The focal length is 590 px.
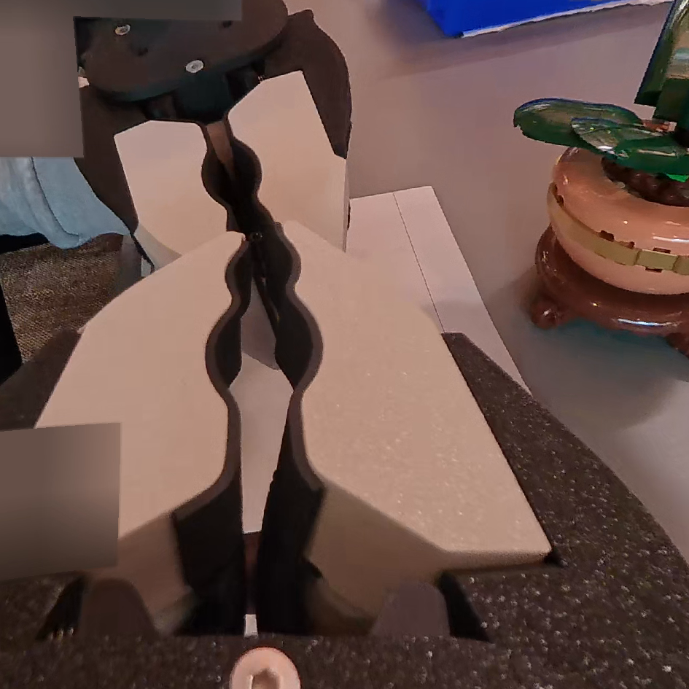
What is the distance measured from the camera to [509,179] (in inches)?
14.05

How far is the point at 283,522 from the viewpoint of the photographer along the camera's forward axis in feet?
0.757

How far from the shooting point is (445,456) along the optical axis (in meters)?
0.078

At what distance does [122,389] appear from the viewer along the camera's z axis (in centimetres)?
8.1

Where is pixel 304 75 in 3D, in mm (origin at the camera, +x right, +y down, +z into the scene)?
(-13, -85, 175)

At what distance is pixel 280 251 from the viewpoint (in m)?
0.115

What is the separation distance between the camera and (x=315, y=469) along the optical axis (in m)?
0.074

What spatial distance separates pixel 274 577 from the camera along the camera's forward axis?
0.726 ft

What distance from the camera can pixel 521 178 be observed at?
358 millimetres

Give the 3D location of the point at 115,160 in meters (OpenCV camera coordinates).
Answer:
(-0.069, -0.056, 0.165)

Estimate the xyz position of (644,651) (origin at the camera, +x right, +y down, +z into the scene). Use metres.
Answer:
(0.028, 0.028, 0.063)

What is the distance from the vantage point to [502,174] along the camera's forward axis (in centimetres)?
36.2

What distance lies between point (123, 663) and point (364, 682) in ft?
0.068
